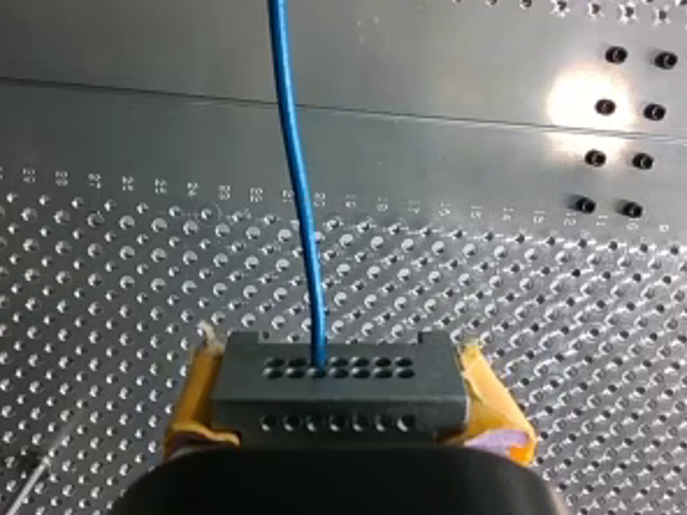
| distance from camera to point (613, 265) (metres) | 0.458 |
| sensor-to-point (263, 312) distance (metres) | 0.460 |
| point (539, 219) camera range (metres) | 0.447 |
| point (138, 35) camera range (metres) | 0.408 |
